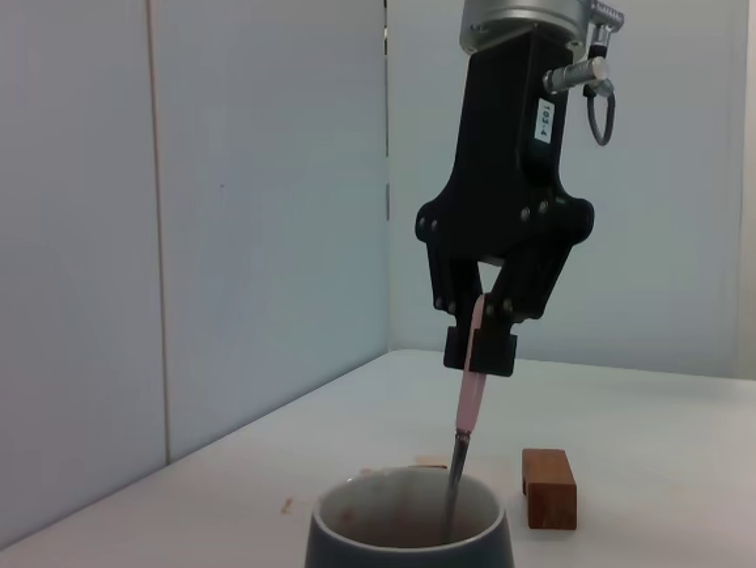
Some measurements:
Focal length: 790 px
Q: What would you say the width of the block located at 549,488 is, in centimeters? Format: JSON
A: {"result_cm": 3}
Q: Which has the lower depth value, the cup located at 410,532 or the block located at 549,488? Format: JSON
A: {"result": "cup"}
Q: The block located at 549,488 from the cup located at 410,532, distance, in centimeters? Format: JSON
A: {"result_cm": 16}
